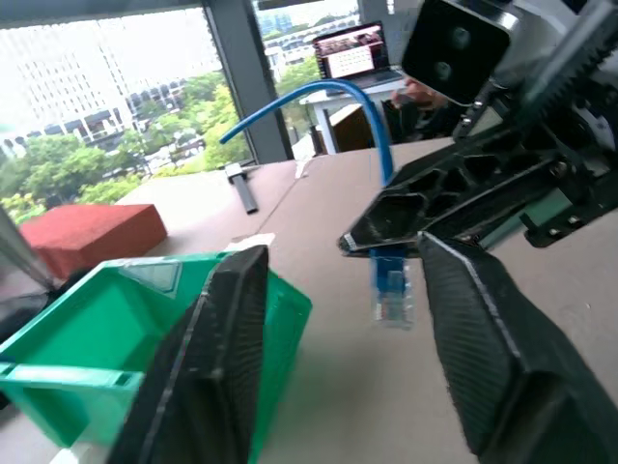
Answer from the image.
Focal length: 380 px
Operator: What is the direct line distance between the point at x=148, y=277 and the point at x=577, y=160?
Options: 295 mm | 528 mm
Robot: 295 mm
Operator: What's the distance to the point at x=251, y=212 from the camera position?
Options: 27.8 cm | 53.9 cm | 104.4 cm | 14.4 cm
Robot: 53.9 cm
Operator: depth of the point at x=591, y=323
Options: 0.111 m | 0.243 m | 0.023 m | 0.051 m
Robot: 0.243 m
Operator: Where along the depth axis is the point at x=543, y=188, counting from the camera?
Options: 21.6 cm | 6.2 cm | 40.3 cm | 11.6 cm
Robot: 11.6 cm
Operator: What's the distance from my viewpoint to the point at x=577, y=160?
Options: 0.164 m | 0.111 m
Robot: 0.111 m
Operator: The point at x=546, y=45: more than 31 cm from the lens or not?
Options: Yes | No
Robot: No
